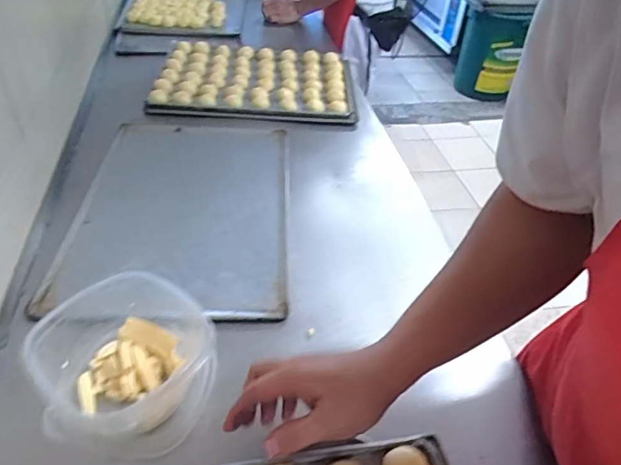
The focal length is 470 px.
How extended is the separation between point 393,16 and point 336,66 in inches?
19.59

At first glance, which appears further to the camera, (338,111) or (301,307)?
(338,111)

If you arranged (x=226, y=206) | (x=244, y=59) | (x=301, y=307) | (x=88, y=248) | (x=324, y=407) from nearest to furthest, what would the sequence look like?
(x=324, y=407) < (x=301, y=307) < (x=88, y=248) < (x=226, y=206) < (x=244, y=59)

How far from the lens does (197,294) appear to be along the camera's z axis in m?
0.611

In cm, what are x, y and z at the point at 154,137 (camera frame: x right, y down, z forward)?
(-30.5, -18.5, 89.8)

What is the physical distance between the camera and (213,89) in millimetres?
1042

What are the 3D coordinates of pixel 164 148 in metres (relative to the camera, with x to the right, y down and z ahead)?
(-0.276, -0.159, 0.871)

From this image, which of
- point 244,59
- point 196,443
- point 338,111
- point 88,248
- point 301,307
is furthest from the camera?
point 244,59

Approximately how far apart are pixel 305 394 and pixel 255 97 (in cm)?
77.4

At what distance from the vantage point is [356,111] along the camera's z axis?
1014 mm

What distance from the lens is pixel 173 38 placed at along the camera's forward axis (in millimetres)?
1311

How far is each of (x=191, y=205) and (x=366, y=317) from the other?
0.340 meters

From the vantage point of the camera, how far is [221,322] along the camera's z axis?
0.586m

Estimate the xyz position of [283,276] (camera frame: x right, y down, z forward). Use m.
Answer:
(-0.038, 0.061, 0.650)

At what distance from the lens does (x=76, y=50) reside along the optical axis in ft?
3.791

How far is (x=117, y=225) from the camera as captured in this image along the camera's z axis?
72.2 centimetres

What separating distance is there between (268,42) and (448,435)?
1.333 meters

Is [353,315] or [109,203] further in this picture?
[109,203]

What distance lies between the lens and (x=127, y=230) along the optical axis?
718 millimetres

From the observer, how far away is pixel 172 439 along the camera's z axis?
1.548 feet

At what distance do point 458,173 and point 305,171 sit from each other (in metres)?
1.887

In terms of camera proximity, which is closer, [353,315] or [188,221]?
[353,315]

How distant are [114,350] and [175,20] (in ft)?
3.838
